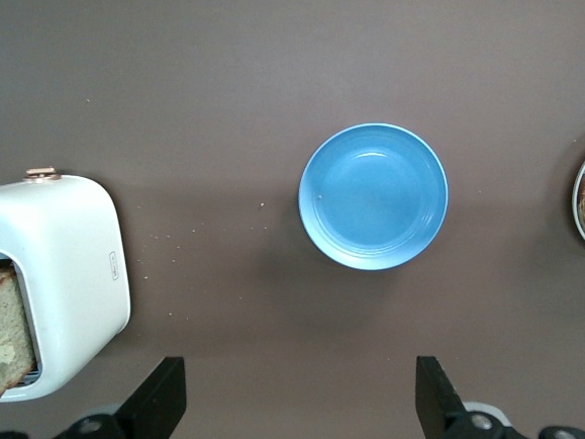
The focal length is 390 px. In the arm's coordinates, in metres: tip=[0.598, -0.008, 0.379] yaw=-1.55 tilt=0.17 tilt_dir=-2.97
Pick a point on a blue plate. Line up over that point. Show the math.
Blue plate: pixel (374, 191)
Where the gripper would land: (311, 193)
Gap right in the image ≈ 0.085 m
Gap up in the image ≈ -0.002 m
Image right, in the arm's axes = (cos(yaw), sin(yaw)) = (cos(-1.55), sin(-1.55)) = (0.021, -1.000)
Image up, in the arm's axes = (-sin(yaw), cos(yaw)) = (1.000, 0.021)
Move = gap right · image right + gap up · image up = 0.085 · (0.021, -1.000) + (-0.002) · (1.000, 0.021) = (0.000, -0.085) m
Target = tip + move = (0.598, -0.008) + (0.000, -0.085) = (0.598, -0.093) m
Distance to move = √(0.000² + (-0.085)²) = 0.085 m
Lined up before moving (within 0.02 m)? 0.085 ≥ 0.02, so no
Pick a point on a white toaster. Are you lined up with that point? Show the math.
White toaster: pixel (59, 225)
Where the gripper would land: (311, 193)
Gap right in the image ≈ -0.264 m
Gap up in the image ≈ -0.006 m
Image right, in the arm's axes = (cos(yaw), sin(yaw)) = (cos(-1.55), sin(-1.55)) = (0.021, -1.000)
Image up, in the arm's axes = (-sin(yaw), cos(yaw)) = (1.000, 0.021)
Move = gap right · image right + gap up · image up = -0.264 · (0.021, -1.000) + (-0.006) · (1.000, 0.021) = (-0.012, 0.264) m
Target = tip + move = (0.598, -0.008) + (-0.012, 0.264) = (0.586, 0.256) m
Distance to move = √((-0.012)² + 0.264²) = 0.264 m
Lined up (within 0.02 m)? 0.264 ≥ 0.02, so no
